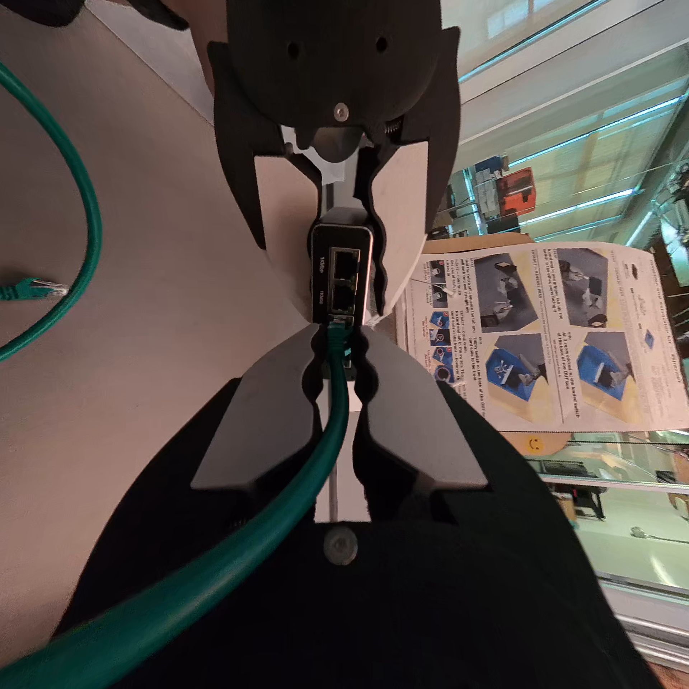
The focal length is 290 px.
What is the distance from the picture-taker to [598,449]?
14.070 feet

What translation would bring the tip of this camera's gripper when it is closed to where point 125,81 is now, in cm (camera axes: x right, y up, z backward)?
(-21.0, 24.6, -13.4)

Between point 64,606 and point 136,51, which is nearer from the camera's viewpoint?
point 64,606

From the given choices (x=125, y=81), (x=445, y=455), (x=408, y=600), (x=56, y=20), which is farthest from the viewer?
(x=125, y=81)

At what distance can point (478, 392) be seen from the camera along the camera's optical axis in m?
0.426

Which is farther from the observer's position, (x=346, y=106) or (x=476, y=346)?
(x=476, y=346)

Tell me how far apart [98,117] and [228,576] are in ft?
1.228

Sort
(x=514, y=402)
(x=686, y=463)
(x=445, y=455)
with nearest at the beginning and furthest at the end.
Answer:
(x=445, y=455) < (x=514, y=402) < (x=686, y=463)

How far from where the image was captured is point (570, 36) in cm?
235.5

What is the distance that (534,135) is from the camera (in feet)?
9.240

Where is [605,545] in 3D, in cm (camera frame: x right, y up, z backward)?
(309.1, -238.2, -342.3)

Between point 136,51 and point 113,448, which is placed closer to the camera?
point 113,448

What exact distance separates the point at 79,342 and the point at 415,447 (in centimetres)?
27.3

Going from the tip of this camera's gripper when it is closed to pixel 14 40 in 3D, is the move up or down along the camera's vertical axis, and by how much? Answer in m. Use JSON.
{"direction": "up", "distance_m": 0.219}

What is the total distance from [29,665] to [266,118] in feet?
0.487

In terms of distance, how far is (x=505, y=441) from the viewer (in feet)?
0.242

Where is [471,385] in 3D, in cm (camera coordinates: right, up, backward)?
(18.9, -6.2, -43.0)

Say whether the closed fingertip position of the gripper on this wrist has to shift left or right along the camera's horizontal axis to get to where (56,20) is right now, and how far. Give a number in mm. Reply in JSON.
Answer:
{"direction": "left", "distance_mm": 232}

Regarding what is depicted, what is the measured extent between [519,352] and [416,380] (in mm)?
405

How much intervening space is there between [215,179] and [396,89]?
0.326m

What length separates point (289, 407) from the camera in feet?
0.276

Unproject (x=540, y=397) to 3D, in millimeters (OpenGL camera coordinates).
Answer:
(277, -74, -408)

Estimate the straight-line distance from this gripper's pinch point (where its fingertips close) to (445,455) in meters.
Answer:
0.086

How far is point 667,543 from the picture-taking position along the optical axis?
343.5cm

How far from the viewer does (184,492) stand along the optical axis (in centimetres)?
6.2

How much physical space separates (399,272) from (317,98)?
3.25 inches

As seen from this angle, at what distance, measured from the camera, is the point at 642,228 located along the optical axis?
398.9 cm
